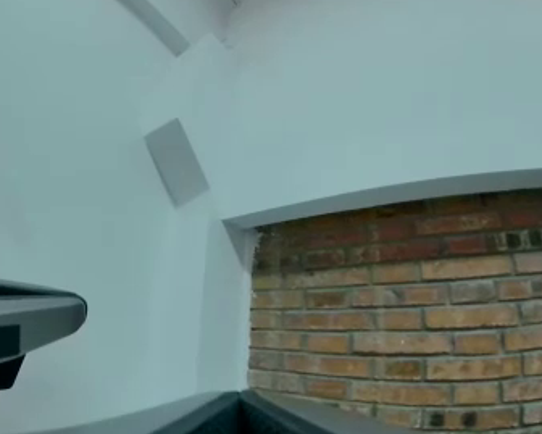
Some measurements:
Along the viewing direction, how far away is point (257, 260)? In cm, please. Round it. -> 77 cm
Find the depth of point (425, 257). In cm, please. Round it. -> 58 cm
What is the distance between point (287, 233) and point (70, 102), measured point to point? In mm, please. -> 710 mm
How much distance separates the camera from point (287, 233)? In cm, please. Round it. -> 77 cm
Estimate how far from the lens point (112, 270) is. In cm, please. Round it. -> 50 cm
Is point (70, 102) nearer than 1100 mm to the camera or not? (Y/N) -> Y
